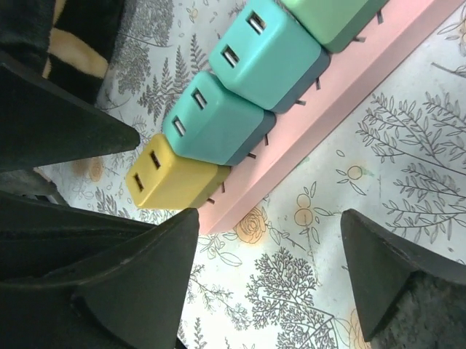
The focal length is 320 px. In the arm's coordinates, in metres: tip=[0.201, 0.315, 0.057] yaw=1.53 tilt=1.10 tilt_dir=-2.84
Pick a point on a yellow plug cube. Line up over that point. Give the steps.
Yellow plug cube: pixel (172, 182)
Spot straight below the gripper: (316, 216)
Offset right in the image ≈ -0.051 m
Offset up in the image ≈ 0.018 m
Image right, in the arm's axes = (cos(yaw), sin(yaw)) = (cos(1.53), sin(1.53)) = (0.041, 0.999)
Image up, in the arm's axes = (-sin(yaw), cos(yaw)) = (-0.999, 0.041)
Move = offset right * image right + offset up * image up = -0.051 * (0.041, 0.999) + 0.018 * (-0.999, 0.041) = (-0.020, -0.050) m
New position = tip + move = (0.201, 0.315) + (-0.020, -0.050) = (0.181, 0.265) m
Distance to move = sqrt((-0.020)^2 + (-0.050)^2) = 0.054 m
Already lined up (within 0.02 m)? 0.054 >= 0.02, so no
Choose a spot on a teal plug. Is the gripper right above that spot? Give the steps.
Teal plug: pixel (269, 59)
Spot straight below the gripper: (316, 216)
Offset right in the image ≈ 0.012 m, ignoring height (the point only appears left of the landing spot because of the viewpoint)
Offset up in the image ≈ 0.068 m
Image right, in the arm's axes = (cos(yaw), sin(yaw)) = (cos(1.53), sin(1.53)) = (0.041, 0.999)
Image up, in the arm's axes = (-sin(yaw), cos(yaw)) = (-0.999, 0.041)
Move = offset right * image right + offset up * image up = 0.012 * (0.041, 0.999) + 0.068 * (-0.999, 0.041) = (-0.067, 0.015) m
New position = tip + move = (0.201, 0.315) + (-0.067, 0.015) = (0.134, 0.330) m
Distance to move = sqrt((-0.067)^2 + 0.015^2) = 0.069 m
Lined up (within 0.02 m)? 0.069 >= 0.02, so no
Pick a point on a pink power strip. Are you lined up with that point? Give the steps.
Pink power strip: pixel (365, 63)
Spot straight below the gripper: (316, 216)
Offset right in the image ≈ 0.042 m
Offset up in the image ≈ 0.074 m
Image right, in the arm's axes = (cos(yaw), sin(yaw)) = (cos(1.53), sin(1.53)) = (0.041, 0.999)
Image up, in the arm's axes = (-sin(yaw), cos(yaw)) = (-0.999, 0.041)
Move = offset right * image right + offset up * image up = 0.042 * (0.041, 0.999) + 0.074 * (-0.999, 0.041) = (-0.072, 0.045) m
New position = tip + move = (0.201, 0.315) + (-0.072, 0.045) = (0.129, 0.360) m
Distance to move = sqrt((-0.072)^2 + 0.045^2) = 0.085 m
Lined up (within 0.02 m)? 0.085 >= 0.02, so no
